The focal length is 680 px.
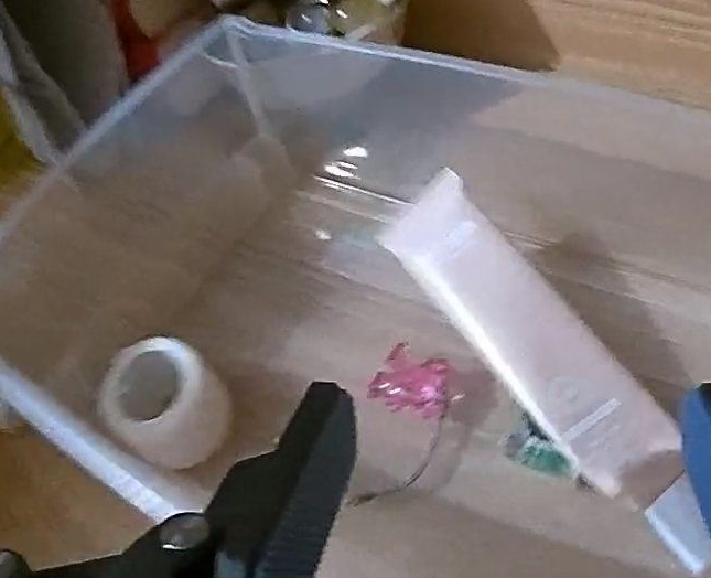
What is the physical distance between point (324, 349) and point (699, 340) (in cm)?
13.1

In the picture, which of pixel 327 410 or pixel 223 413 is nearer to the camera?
pixel 327 410

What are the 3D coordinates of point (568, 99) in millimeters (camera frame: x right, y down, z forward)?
(62, -56, 190)

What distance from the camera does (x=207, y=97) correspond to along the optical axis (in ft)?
0.853

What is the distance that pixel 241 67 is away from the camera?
0.267 meters

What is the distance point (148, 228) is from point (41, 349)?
0.063 metres

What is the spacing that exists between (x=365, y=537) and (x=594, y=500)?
6.9 centimetres

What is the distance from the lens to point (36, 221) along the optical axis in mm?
214

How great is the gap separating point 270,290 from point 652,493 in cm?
16.1

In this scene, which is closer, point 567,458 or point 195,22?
point 567,458

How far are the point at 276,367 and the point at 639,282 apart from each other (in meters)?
0.134

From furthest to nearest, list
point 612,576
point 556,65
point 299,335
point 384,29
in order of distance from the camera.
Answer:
point 556,65 → point 384,29 → point 299,335 → point 612,576

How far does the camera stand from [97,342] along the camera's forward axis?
0.812ft

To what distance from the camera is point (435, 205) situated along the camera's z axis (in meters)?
0.220

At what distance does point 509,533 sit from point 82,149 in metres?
0.186

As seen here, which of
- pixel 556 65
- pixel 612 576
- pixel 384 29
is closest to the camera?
pixel 612 576

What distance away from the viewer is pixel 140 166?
0.244 meters

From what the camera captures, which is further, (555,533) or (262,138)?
(262,138)

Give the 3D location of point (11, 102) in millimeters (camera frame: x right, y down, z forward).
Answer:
(-197, -96, 337)

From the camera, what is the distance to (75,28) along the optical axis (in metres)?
0.292

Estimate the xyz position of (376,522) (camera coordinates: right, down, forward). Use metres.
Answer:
(0.004, 0.070, 0.199)

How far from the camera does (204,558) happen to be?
0.078 meters

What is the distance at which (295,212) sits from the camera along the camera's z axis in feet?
0.954
